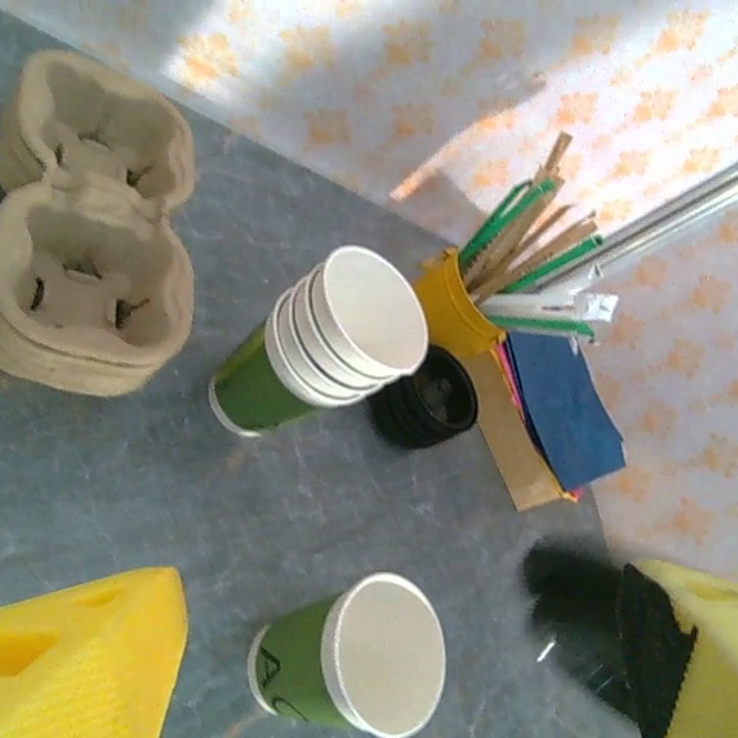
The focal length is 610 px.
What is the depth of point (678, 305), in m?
0.855
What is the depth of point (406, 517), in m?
0.558
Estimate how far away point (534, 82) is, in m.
0.642
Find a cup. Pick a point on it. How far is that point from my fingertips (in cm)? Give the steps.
Where the fingertips would meet: at (400, 594), depth ≈ 9.4 cm
Cup: at (357, 660), depth ≈ 37.3 cm
Ahead = object depth - fingertip depth = 37.3 - 9.4 = 27.9 cm
Right of the fingertips ≈ -2.3 cm
Down from the fingertips ≈ 14.5 cm
Straight-line distance = sqrt(ahead^2 + right^2 + down^2) = sqrt(27.9^2 + (-2.3)^2 + 14.5^2) = 31.5 cm
